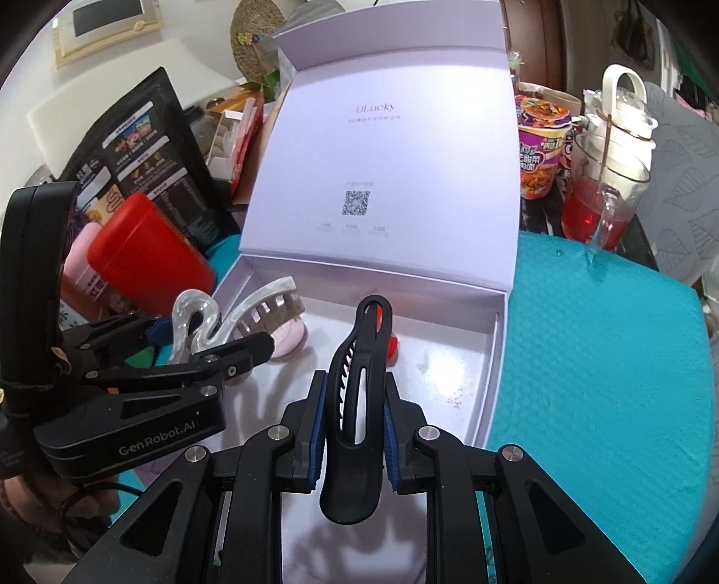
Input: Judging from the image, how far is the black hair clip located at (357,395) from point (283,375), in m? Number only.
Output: 0.132
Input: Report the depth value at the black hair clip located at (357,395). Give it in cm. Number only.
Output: 10.3
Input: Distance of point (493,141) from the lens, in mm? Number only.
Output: 146
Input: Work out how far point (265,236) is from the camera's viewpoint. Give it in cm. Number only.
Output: 22.0
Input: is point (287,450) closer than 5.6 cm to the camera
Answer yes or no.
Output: no
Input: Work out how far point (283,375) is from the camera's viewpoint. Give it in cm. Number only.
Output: 21.9
